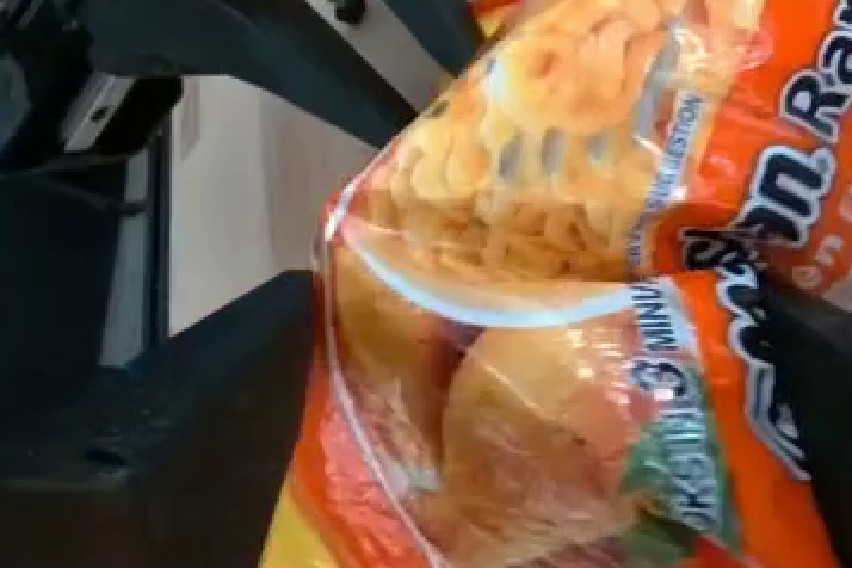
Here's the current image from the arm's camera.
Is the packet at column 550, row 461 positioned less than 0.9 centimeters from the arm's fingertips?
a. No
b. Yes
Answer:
a
